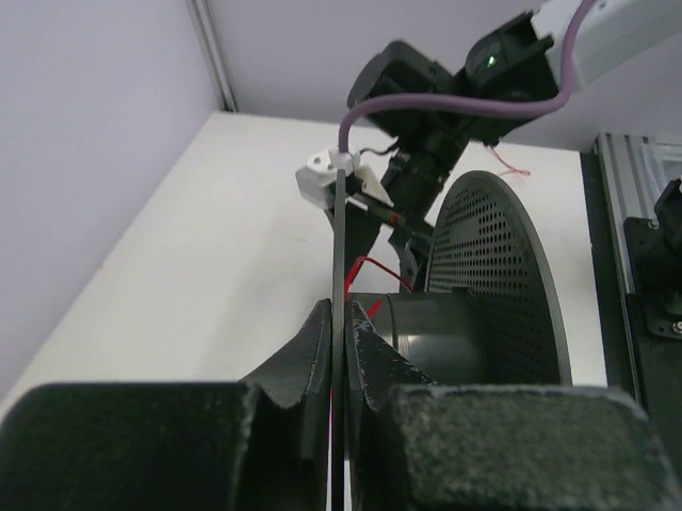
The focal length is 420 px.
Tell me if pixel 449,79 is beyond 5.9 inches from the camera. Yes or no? yes
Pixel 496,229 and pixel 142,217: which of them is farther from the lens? pixel 142,217
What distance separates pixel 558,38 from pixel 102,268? approximately 24.7 inches
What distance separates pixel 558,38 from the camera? approximately 12.2 inches
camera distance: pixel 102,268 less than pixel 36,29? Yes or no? no
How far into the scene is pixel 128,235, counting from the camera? approximately 25.7 inches
